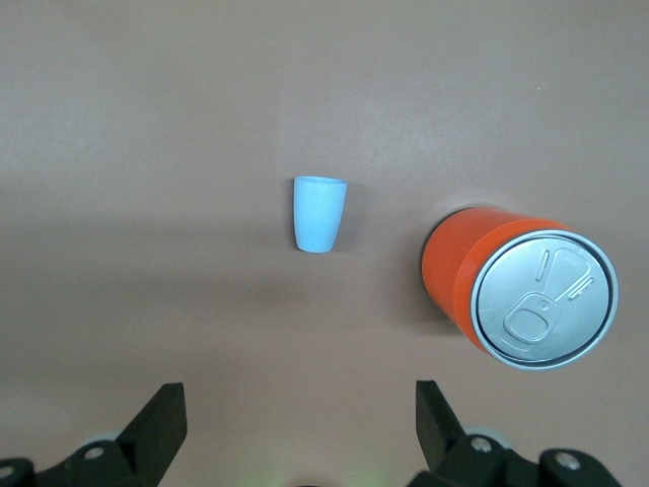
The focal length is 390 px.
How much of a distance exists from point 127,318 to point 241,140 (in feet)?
1.169

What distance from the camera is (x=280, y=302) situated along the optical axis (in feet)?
2.138

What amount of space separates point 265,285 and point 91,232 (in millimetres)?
295

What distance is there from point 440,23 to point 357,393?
602mm

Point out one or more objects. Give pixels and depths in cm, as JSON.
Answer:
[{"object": "can", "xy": [487, 275], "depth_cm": 42.9}]

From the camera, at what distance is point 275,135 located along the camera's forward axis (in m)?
0.603

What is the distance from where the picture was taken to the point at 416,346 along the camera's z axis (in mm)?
662

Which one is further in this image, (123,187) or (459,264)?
(123,187)

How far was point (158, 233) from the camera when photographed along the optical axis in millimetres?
634

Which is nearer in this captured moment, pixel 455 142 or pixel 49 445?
pixel 455 142

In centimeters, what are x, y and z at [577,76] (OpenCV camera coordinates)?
(37.4, -25.2, 58.1)

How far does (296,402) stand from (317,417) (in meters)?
0.047

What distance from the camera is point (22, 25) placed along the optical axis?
579 mm

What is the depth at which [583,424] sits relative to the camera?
0.684 meters

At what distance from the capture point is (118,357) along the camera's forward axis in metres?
0.673

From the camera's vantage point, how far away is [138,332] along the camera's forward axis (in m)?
0.665

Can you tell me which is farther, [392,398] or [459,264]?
[392,398]

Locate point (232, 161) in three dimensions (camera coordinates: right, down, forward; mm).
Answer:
(-147, -130, 612)
